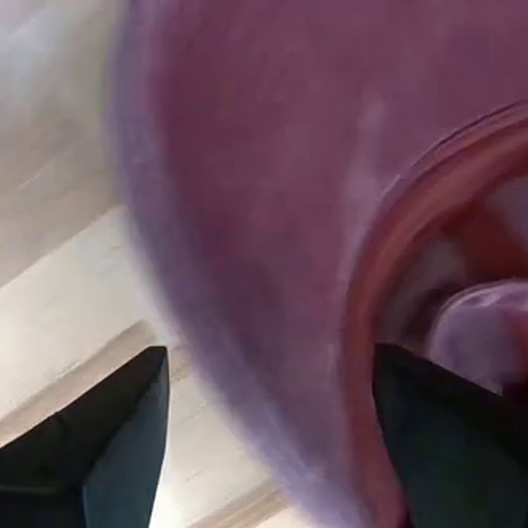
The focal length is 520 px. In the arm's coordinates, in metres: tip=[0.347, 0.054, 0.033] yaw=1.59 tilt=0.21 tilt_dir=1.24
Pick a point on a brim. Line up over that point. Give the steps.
Brim: pixel (364, 303)
Going straight down, the gripper lands at: (237, 285)
Error right in the picture ≈ 0.040 m
Error up in the picture ≈ -0.009 m
Picture right, in the arm's axes = (cos(yaw), sin(yaw)) = (cos(1.59), sin(1.59)) = (-0.019, 1.000)
Picture up, in the arm's axes = (-sin(yaw), cos(yaw)) = (-1.000, -0.019)
Move = error right * picture right + error up * picture up = 0.040 * (-0.019, 1.000) + (-0.009) * (-1.000, -0.019) = (0.008, 0.040) m
Goal = tip + move = (0.347, 0.054) + (0.008, 0.040) = (0.355, 0.094) m
Distance to move = sqrt(0.008^2 + 0.040^2) = 0.041 m
Lined up before moving (within 0.02 m)? 0.041 >= 0.02, so no
